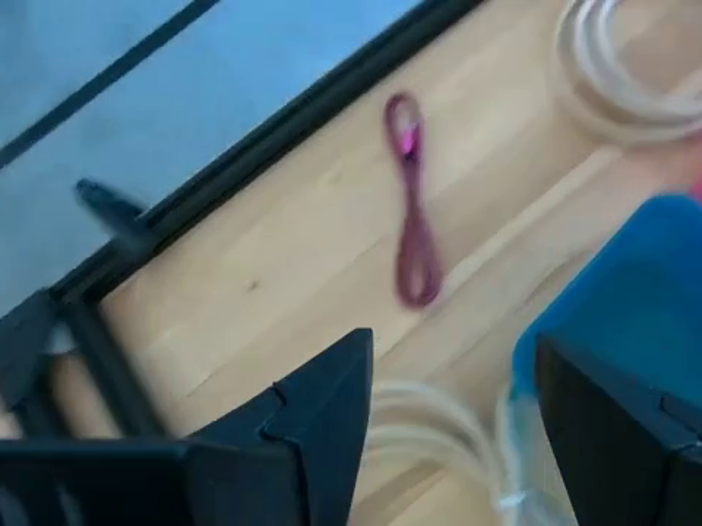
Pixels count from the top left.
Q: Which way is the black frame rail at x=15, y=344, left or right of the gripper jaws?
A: Should be left.
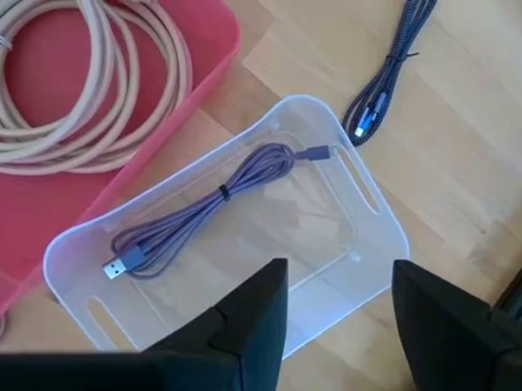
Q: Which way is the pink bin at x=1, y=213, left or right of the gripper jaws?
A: Should be left.
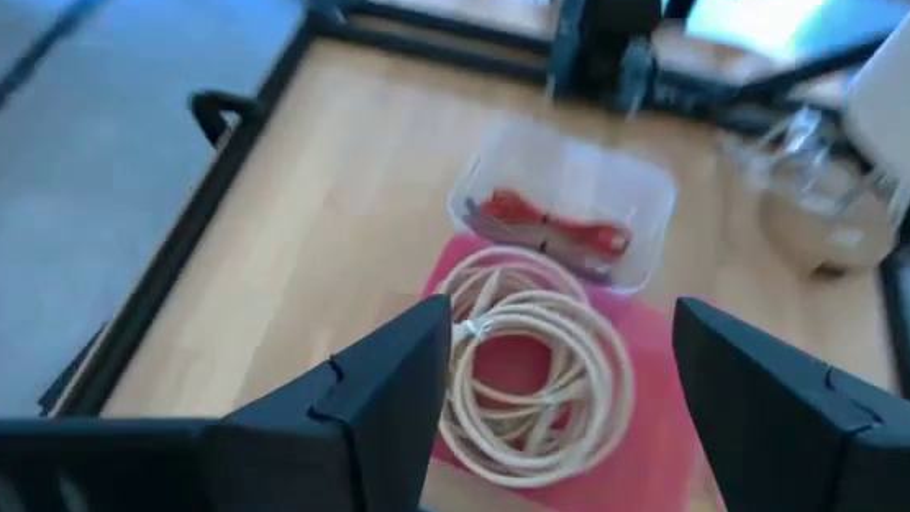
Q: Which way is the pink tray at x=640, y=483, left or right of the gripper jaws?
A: Should be right.
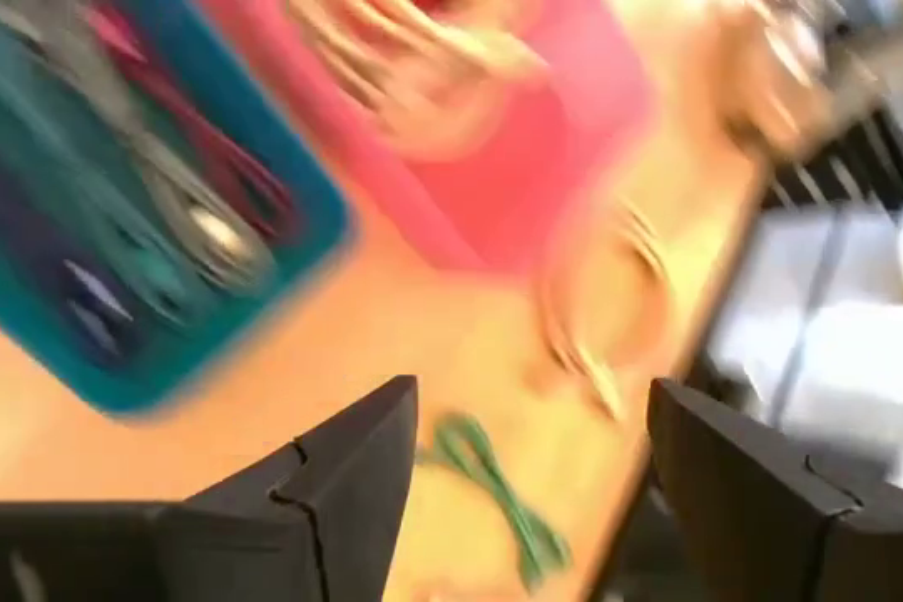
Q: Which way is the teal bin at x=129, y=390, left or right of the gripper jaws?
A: Should be left.
